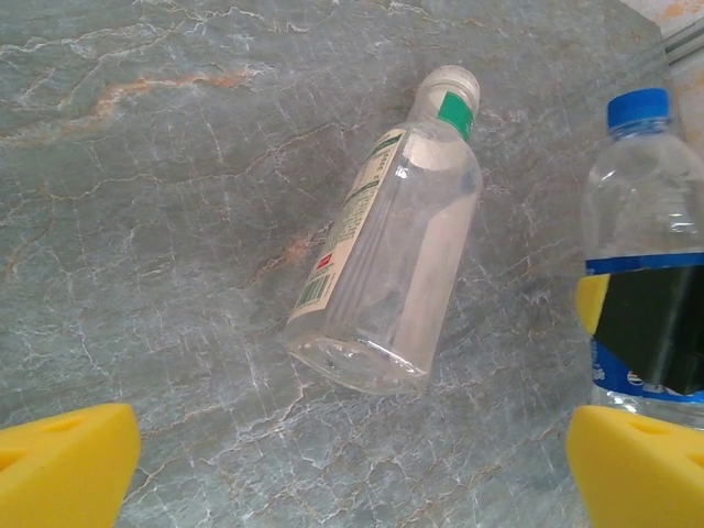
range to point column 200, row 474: 18.9 cm.
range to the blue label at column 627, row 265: 22.3 cm.
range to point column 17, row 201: 17.4 cm.
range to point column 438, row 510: 24.7 cm.
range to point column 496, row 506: 27.0 cm.
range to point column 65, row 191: 18.4 cm.
